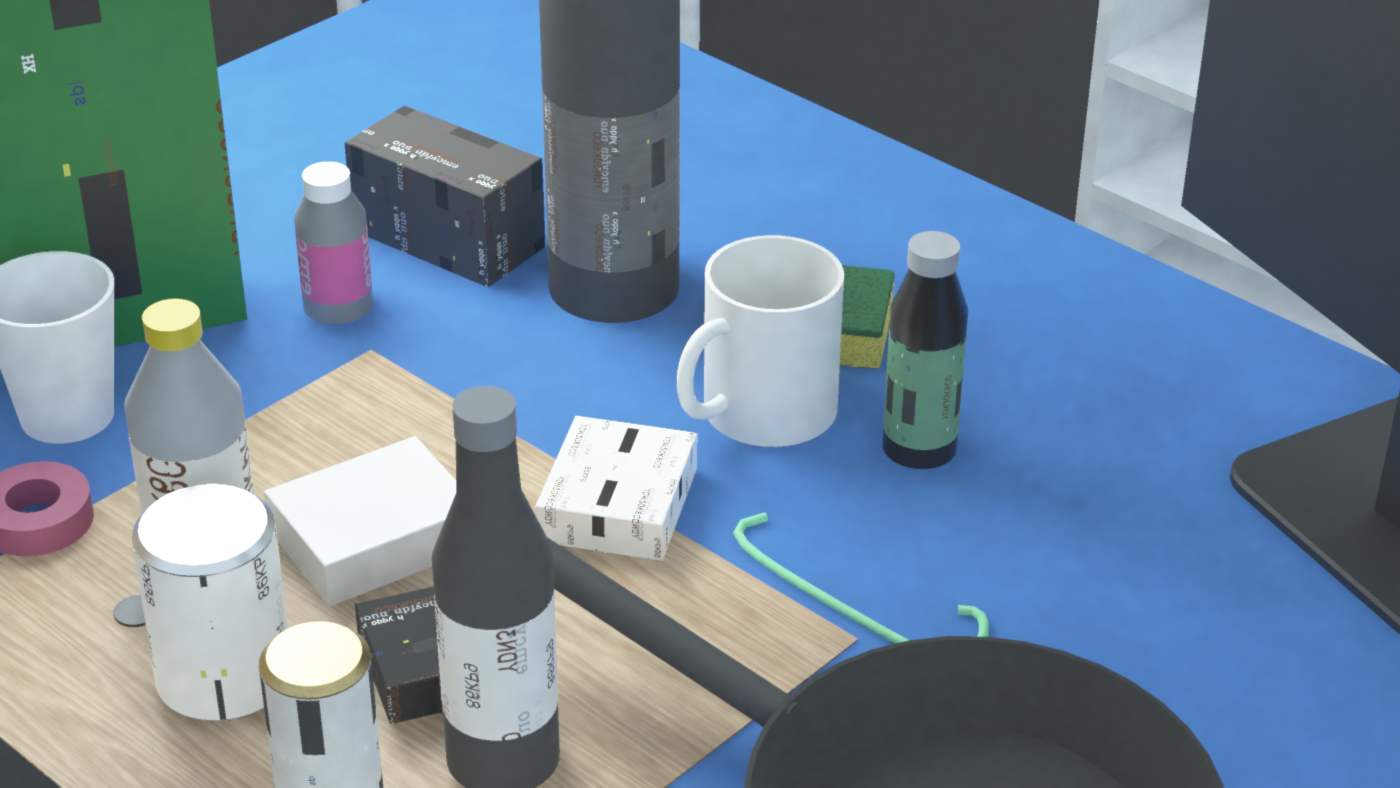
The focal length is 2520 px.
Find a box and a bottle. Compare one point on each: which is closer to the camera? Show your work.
Box: at (618, 487), depth ≈ 147.5 cm
Bottle: at (495, 609), depth ≈ 123.5 cm
Comparison: 123.5 < 147.5
Closer to the camera: bottle
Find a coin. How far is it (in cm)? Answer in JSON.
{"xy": [130, 612], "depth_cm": 142.2}
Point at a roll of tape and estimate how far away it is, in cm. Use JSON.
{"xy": [49, 521], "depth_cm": 146.0}
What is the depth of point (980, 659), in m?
1.347
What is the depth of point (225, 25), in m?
3.350
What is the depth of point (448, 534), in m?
1.232
